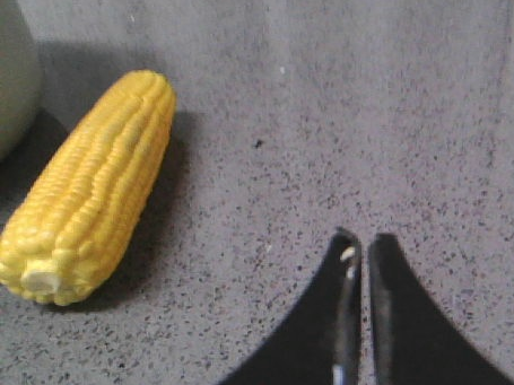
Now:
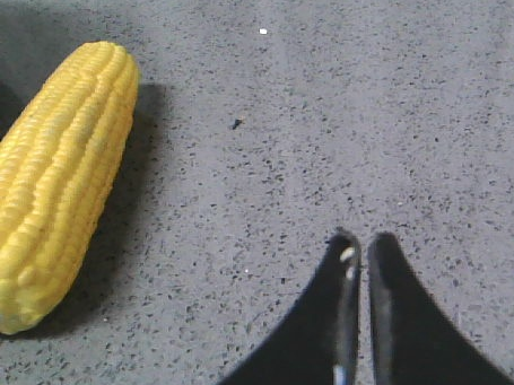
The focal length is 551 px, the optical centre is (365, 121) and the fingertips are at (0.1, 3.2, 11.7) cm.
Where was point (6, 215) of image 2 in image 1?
[70, 198]
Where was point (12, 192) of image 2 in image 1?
[75, 181]
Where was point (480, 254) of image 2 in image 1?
[473, 249]
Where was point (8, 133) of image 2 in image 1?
[68, 139]
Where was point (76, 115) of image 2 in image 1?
[125, 126]
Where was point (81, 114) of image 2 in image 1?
[130, 125]
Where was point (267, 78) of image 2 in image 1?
[285, 107]
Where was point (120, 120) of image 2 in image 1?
[160, 133]
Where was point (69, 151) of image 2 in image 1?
[121, 153]
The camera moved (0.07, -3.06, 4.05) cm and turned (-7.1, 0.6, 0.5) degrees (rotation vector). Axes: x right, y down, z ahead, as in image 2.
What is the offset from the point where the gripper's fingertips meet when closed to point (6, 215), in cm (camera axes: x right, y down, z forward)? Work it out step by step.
Match in image 1: (70, 198)
Lens distortion: small
With the camera's turn undone = (70, 198) rotated by (7.1, -0.6, -0.5) degrees = (66, 132)
Parallax in y = 132 - 215 = -83 px
Pixels from centre = 132 - 121 = 11 px
Depth = (focal length * move down - pixels from centre * move ahead) / parallax = (551 * (-3.06) - 11 * 4.05) / (-83) = (-1686.06 - 44.55) / (-83) = -1730.61 / (-83) = 20.9 cm
Right of the camera ~ -13.5 cm
Down from the camera ~ 3.5 cm
Offset = (right, down, depth) - fingertips = (-13.5, 3.5, 20.9) - (0.1, 3.2, 11.7) = (-13.6, 0.3, 9.2) cm
If I closed now, would that point be between the fingertips? no
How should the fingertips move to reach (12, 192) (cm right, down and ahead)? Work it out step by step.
Match in image 1: (75, 181)
Lens distortion: small
With the camera's turn undone = (75, 181) rotated by (7.1, -0.6, -0.5) degrees = (70, 115)
Parallax in y = 115 - 192 = -77 px
Pixels from centre = 115 - 121 = -6 px
Depth = (focal length * move down - pixels from centre * move ahead) / parallax = (551 * (-3.06) - (-6) * 4.05) / (-77) = (-1686.06 - (-24.3)) / (-77) = -1661.76 / (-77) = 21.6 cm
Right of the camera ~ -13.6 cm
Down from the camera ~ 2.8 cm
Offset = (right, down, depth) - fingertips = (-13.6, 2.8, 21.6) - (0.1, 3.2, 11.7) = (-13.7, -0.4, 9.9) cm
If I closed now, would that point be between the fingertips? no
